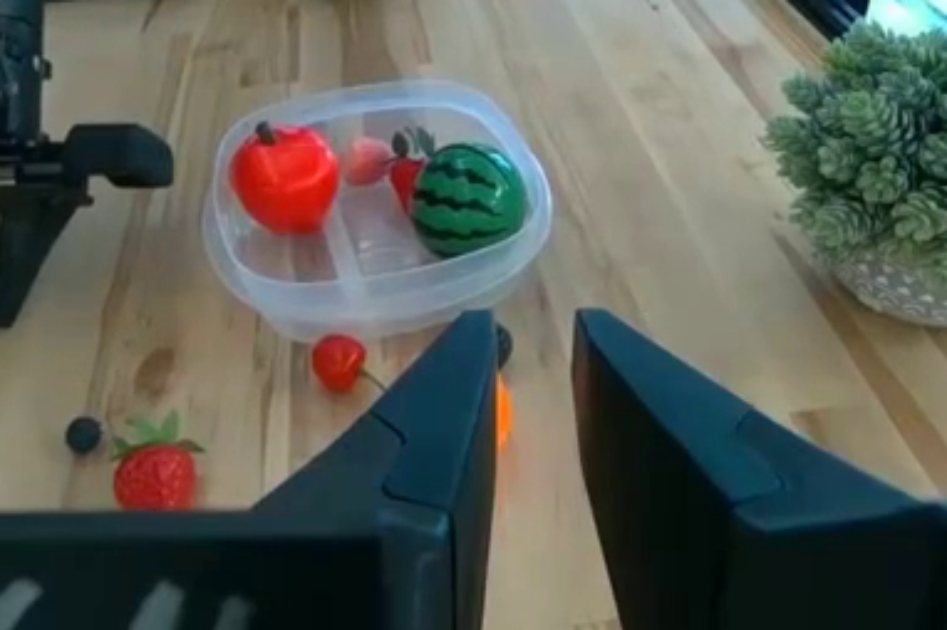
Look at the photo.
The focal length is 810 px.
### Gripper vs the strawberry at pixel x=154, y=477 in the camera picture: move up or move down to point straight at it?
down

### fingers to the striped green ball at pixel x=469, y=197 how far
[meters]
0.287

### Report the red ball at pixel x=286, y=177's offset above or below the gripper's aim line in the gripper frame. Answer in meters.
0.079 down

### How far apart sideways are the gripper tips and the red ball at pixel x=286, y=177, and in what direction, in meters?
0.105 left

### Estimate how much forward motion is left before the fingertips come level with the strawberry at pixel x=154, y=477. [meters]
0.156

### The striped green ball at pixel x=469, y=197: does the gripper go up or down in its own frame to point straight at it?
down

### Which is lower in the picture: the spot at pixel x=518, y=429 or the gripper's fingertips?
the spot at pixel x=518, y=429

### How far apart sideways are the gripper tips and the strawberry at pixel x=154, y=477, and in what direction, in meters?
0.131 left

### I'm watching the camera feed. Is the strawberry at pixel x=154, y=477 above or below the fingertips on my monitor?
below

